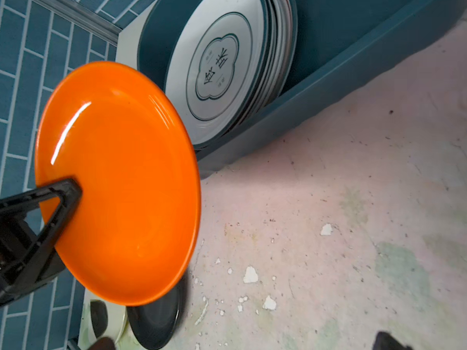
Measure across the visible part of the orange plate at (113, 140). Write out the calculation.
True span ≈ 14.5 cm
Opposite edges: (84, 66), (155, 299)
Span in the image = sqrt((155 - 84)^2 + (299 - 66)^2) = 244 px
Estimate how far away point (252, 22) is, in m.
0.262
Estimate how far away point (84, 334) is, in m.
0.585
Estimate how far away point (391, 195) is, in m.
0.210
